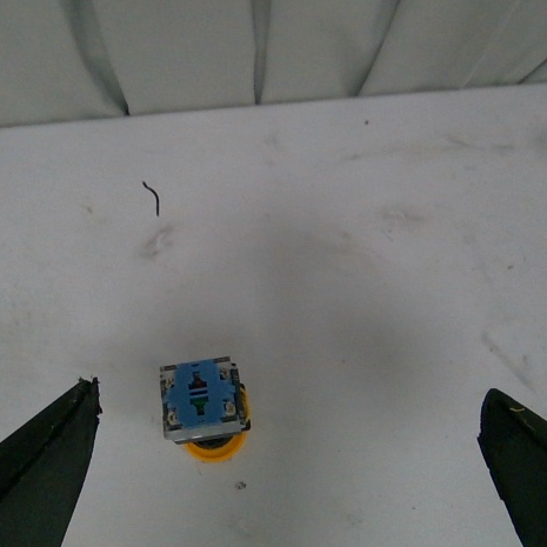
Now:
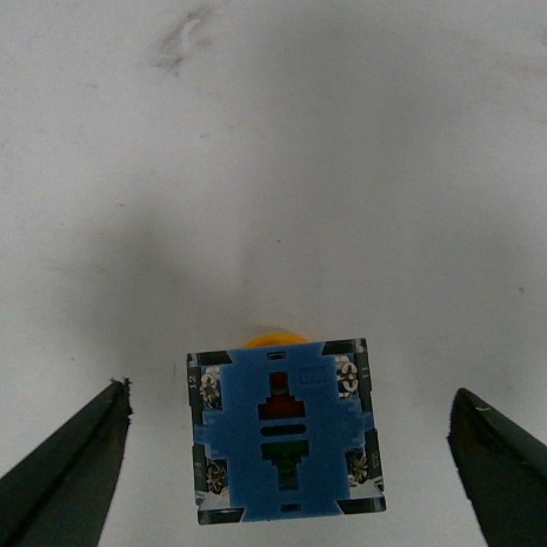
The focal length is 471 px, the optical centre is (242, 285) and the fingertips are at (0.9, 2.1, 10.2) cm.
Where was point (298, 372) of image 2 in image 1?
[204, 370]
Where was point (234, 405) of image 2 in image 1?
[179, 385]
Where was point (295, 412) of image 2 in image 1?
[203, 385]
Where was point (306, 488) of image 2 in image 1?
[207, 414]
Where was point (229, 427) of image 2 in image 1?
[176, 394]
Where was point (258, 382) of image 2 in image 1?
[188, 375]
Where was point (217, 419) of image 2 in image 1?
[171, 391]
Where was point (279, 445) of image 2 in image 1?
[196, 398]
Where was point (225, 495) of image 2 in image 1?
[175, 420]
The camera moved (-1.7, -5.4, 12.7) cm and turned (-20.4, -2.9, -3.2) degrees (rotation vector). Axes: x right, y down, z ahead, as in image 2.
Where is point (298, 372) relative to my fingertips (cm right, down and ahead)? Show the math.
In image 1: (204, 370)
Lens distortion: small
Without the rotation = (204, 370) rotated by (20.4, 2.9, 3.2) degrees = (228, 199)
Shift in y = 199 - 372 = -173 px
Pixels from centre = 199 - 285 = -86 px
Depth = (focal length * move down - pixels from centre * move ahead) / shift = (471 * (-5.4) - (-86) * 12.7) / (-173) = (-2543.4 - (-1092.2)) / (-173) = -1451.2 / (-173) = 8.4 cm
Right of the camera = (x - centre x) * depth / focal length = (298 - 242) * 8.4 / 471 = 1.0 cm
Down from the camera = (y - centre y) * depth / focal length = (372 - 285) * 8.4 / 471 = 1.6 cm
Offset = (right, down, depth) - fingertips = (1.0, 1.6, 8.4) - (0.9, 2.1, 10.2) = (0.1, -0.5, -1.8) cm
Between the fingers? maybe
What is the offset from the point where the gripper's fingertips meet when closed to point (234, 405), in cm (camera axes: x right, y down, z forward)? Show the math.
In image 1: (179, 385)
Lens distortion: small
Without the rotation = (179, 385) rotated by (20.4, 2.9, 3.2) degrees = (203, 212)
Shift in y = 212 - 405 = -193 px
Pixels from centre = 212 - 285 = -73 px
Depth = (focal length * move down - pixels from centre * move ahead) / shift = (471 * (-5.4) - (-73) * 12.7) / (-193) = (-2543.4 - (-927.1)) / (-193) = -1616.3 / (-193) = 8.4 cm
Right of the camera = (x - centre x) * depth / focal length = (234 - 242) * 8.4 / 471 = -0.1 cm
Down from the camera = (y - centre y) * depth / focal length = (405 - 285) * 8.4 / 471 = 2.1 cm
Offset = (right, down, depth) - fingertips = (-0.1, 2.1, 8.4) - (0.9, 2.1, 10.2) = (-1.0, 0.0, -1.8) cm
Between the fingers? yes
